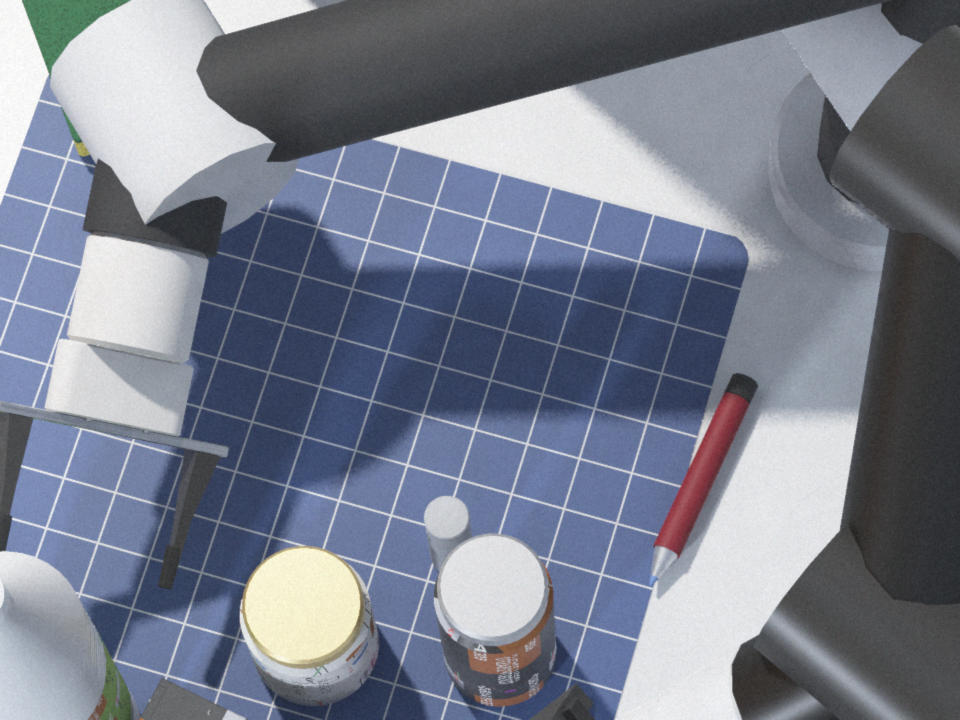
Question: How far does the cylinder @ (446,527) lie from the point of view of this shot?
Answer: The estimated depth of the cylinder @ (446,527) from the camera is 1.98 m.

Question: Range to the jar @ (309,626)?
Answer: Looking through the camera, the jar @ (309,626) is about 1.94 m away.

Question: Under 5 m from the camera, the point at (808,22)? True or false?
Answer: True

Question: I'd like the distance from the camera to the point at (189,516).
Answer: Measured from the camera, the point at (189,516) is 1.98 m away.

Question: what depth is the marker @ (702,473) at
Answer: The distance from the camera to the marker @ (702,473) comes out to 2.05 m.

